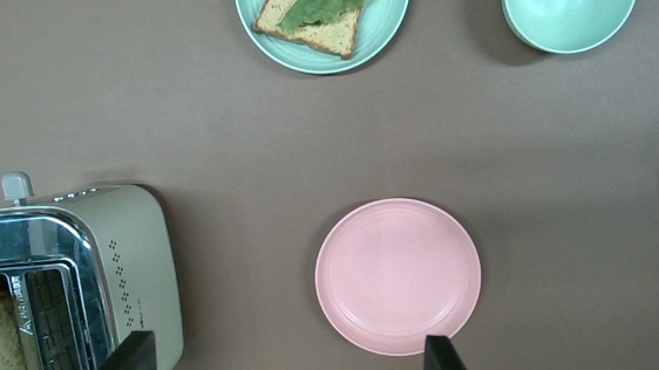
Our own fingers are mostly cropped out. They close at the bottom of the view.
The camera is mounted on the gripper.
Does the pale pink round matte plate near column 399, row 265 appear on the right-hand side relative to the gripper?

Yes.

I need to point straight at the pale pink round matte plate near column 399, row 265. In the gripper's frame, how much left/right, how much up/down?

It's 10.8 cm right and 6.9 cm down.

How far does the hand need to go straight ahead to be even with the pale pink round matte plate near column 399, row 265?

Roughly 39.6 cm ahead of the tips.

